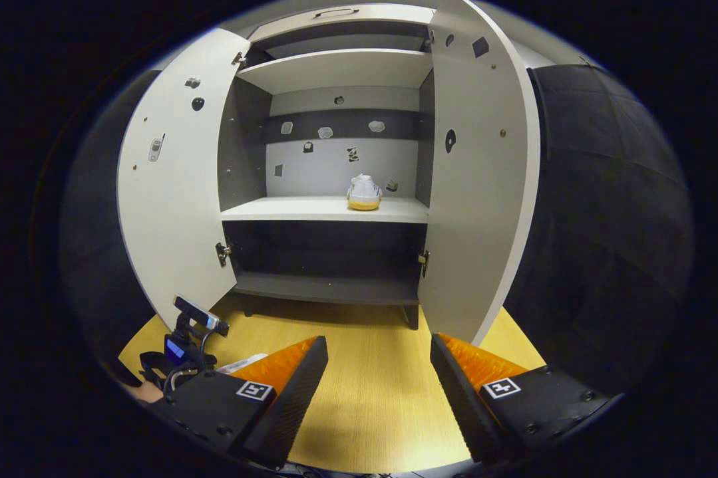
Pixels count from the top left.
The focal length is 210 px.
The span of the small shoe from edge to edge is 2.6 inches.
